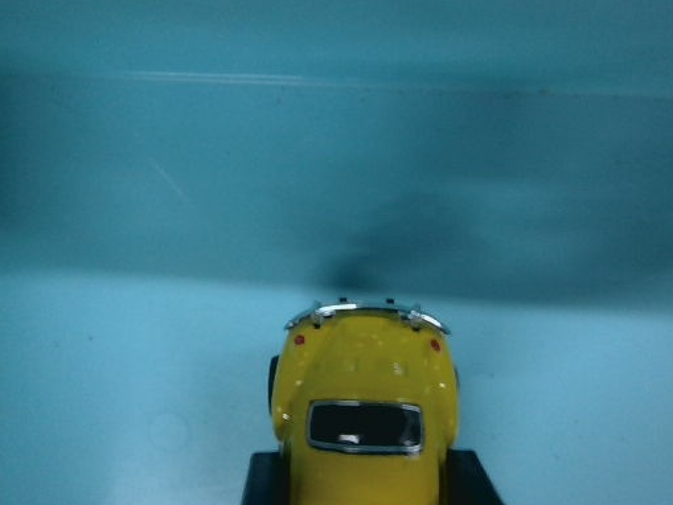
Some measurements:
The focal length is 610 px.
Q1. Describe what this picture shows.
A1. A yellow toy car with a chrome bumper sits between dark gripper fingers at the bottom of the view, against a plain blue surface.

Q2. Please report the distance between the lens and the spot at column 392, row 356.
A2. 14.6 centimetres

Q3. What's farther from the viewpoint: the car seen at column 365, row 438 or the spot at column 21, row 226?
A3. The spot at column 21, row 226

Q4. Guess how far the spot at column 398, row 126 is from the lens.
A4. 17.9 centimetres

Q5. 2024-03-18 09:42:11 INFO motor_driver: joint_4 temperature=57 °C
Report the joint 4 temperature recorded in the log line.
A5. The recorded joint 4 temperature is 57 °C.

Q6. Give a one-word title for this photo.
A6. Car

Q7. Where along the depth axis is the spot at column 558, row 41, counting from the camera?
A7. 13.5 centimetres

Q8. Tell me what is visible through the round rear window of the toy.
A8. The window is rectangular, not round, and looks dark.

